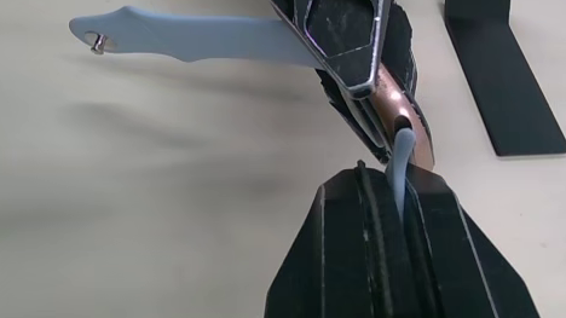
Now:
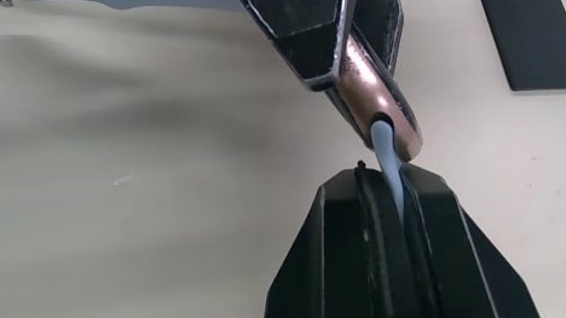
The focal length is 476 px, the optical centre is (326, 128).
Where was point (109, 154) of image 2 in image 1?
[164, 204]
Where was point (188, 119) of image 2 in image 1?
[227, 176]
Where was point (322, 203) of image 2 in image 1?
on the gripper
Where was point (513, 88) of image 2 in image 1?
[498, 154]
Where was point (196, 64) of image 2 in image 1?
[234, 131]
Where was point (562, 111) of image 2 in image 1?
[542, 174]
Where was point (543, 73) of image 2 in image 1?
[523, 140]
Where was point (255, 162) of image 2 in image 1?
[283, 213]
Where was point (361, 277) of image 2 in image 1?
on the gripper
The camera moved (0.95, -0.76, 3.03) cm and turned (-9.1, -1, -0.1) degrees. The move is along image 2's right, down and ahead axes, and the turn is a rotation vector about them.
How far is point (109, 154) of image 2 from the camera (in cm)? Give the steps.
In image 1: (164, 204)
Lens distortion: small
With the camera's turn undone = (164, 204) rotated by (9.1, 1, 0.1) degrees = (175, 127)
Shift in x = 175 - 109 = 66 px
Pixels from centre = 175 - 326 = -151 px
Depth = (focal length × move right - pixels from centre × move ahead) / shift = (476 × 0.95 - (-151) × 3.03) / 66 = (452.2 - (-457.53)) / 66 = 909.73 / 66 = 13.8 cm
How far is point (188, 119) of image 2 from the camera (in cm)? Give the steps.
In image 1: (227, 176)
Lens distortion: small
With the camera's turn undone = (227, 176) rotated by (9.1, 1, 0.1) degrees = (236, 100)
Shift in x = 236 - 188 = 48 px
Pixels from centre = 236 - 326 = -90 px
Depth = (focal length × move right - pixels from centre × move ahead) / shift = (476 × 0.95 - (-90) × 3.03) / 48 = (452.2 - (-272.7)) / 48 = 724.9 / 48 = 15.1 cm
